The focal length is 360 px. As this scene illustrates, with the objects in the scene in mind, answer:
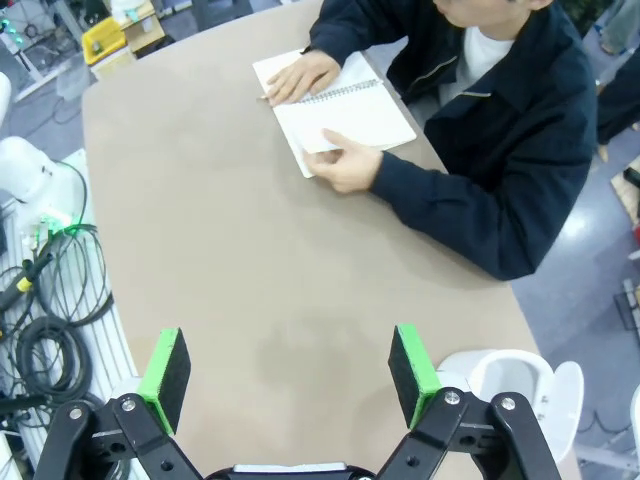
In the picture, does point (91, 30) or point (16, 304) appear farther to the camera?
point (91, 30)

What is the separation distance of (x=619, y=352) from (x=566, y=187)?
5.258 ft

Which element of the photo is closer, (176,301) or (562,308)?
(176,301)

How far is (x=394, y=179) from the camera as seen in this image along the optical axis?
504mm

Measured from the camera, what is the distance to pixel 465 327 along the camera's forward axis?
51.6 centimetres

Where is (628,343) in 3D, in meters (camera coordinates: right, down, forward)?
(1.592, 0.491, 1.343)

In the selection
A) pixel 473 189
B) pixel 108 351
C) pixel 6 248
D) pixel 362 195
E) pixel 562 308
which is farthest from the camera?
pixel 562 308

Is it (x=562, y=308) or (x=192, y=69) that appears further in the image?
(x=562, y=308)

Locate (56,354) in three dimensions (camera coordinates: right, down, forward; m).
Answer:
(-0.580, 0.232, 0.622)

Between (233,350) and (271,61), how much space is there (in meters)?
0.536

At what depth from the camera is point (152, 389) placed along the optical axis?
0.321ft

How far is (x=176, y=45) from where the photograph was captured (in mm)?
666

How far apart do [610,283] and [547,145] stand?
1.563 metres

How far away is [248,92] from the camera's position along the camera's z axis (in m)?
0.625

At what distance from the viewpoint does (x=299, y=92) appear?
0.601 meters

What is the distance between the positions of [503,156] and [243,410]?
55.3 centimetres

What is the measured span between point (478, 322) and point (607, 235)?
160.3 cm

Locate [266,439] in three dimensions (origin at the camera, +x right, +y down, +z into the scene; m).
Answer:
(-0.079, 0.276, 0.472)

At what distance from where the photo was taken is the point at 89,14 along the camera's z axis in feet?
5.406

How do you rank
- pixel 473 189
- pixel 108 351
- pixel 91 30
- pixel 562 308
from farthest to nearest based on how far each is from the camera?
pixel 91 30, pixel 562 308, pixel 108 351, pixel 473 189

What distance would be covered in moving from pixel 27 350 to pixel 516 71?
1084 mm

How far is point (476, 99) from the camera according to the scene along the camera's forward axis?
51.4 cm

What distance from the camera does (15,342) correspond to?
61.0 centimetres
